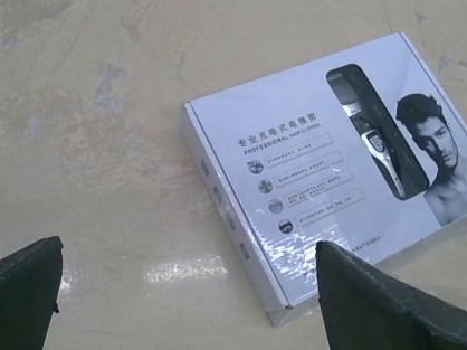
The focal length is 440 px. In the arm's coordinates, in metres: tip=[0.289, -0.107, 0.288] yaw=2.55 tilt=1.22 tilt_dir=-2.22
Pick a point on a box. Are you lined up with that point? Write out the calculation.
Box: pixel (346, 147)
Going straight down, the gripper lands at: (157, 312)
Gap right in the picture ≈ 0.174 m
Gap up in the picture ≈ 0.151 m
Picture right, in the arm's axes = (cos(yaw), sin(yaw)) = (cos(2.55), sin(2.55)) = (-0.830, 0.558)
Picture up, in the arm's axes = (-sin(yaw), cos(yaw)) = (-0.558, -0.830)
Move = gap right × picture right + gap up × picture up = 0.174 × (-0.830, 0.558) + 0.151 × (-0.558, -0.830) = (-0.229, -0.028) m
Goal = tip + move = (0.289, -0.107) + (-0.229, -0.028) = (0.060, -0.135) m
Distance to move = √((-0.229)² + (-0.028)²) = 0.231 m
Lined up (within 0.02 m)? 0.231 ≥ 0.02, so no
